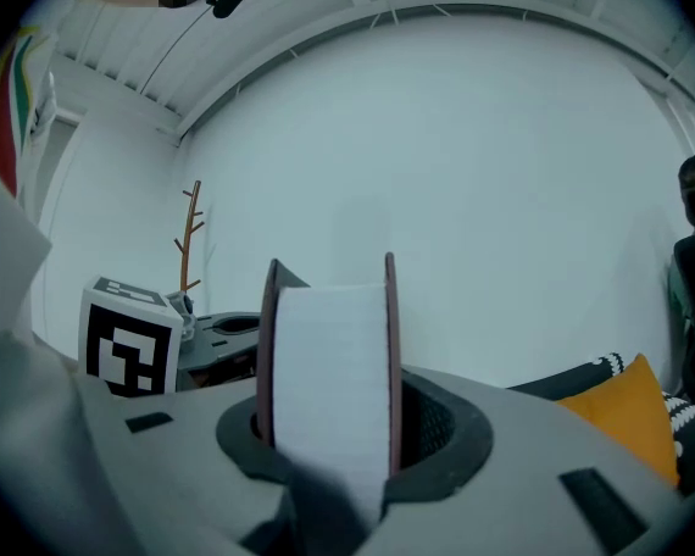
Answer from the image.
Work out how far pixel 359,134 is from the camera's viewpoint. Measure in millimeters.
595 mm
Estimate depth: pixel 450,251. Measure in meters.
0.503 m
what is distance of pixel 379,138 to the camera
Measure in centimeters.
56.9 cm
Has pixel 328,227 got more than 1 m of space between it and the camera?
no
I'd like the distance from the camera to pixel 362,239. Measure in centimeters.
59.1 cm
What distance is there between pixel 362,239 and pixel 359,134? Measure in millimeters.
424 mm
